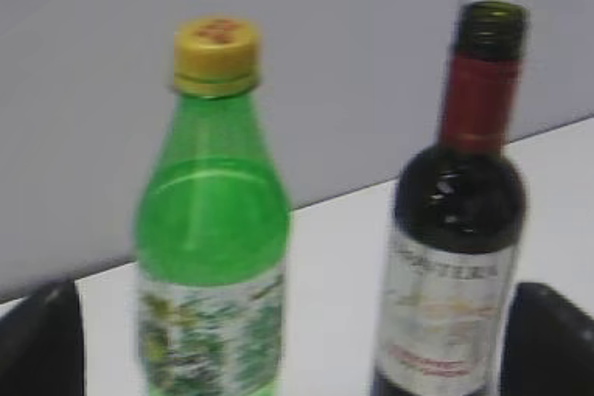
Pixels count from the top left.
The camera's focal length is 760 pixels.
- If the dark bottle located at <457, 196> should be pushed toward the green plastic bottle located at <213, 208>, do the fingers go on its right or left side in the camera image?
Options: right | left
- right
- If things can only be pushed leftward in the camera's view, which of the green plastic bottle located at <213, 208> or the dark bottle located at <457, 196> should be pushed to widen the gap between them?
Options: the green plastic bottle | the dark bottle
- the green plastic bottle
